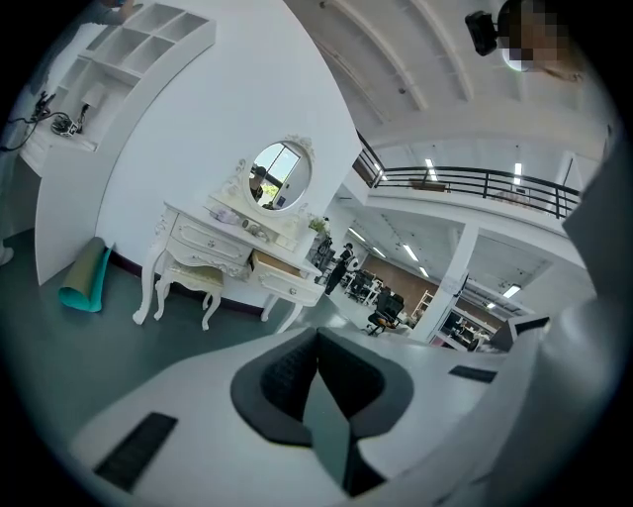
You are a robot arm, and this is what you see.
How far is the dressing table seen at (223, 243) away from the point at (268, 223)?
48.7 cm
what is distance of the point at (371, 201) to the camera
329.6 cm
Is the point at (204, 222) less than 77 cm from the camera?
yes
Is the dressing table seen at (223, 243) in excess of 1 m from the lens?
no
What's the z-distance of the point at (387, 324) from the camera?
264.1 cm
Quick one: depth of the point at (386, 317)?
295.3 cm
